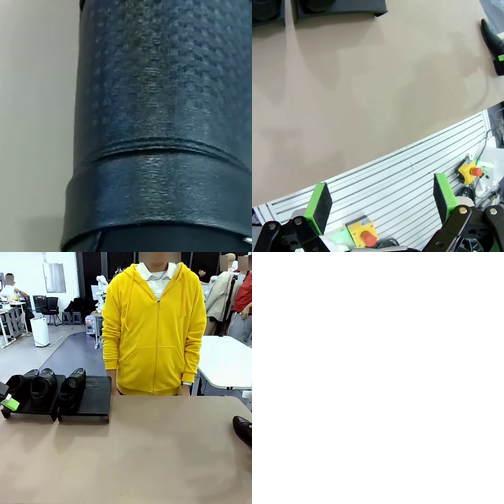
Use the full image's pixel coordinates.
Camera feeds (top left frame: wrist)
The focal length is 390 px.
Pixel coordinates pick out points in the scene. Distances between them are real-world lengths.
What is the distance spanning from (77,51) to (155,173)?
0.300ft

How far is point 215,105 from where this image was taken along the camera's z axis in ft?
0.425

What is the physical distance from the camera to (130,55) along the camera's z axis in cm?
13.1

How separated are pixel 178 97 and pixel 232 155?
1.02 inches

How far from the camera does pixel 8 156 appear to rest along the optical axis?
0.188 m

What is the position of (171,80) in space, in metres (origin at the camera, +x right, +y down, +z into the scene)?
(0.015, -0.015, 0.129)

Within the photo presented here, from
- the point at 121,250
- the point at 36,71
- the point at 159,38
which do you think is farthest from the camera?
the point at 36,71

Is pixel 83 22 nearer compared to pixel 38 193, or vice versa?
pixel 83 22

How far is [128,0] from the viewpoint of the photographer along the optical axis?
0.446ft

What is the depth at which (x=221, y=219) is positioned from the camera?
113mm

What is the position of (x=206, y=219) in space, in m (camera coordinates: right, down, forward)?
(0.024, 0.027, 0.111)

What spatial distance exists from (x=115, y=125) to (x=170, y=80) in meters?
0.025

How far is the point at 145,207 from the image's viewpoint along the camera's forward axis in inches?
4.26

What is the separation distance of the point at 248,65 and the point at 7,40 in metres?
0.109

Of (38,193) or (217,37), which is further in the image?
(38,193)

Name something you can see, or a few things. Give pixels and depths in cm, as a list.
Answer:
- shoe (175,136): 12.2 cm

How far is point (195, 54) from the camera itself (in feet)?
0.435

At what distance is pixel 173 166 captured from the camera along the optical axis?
0.117m
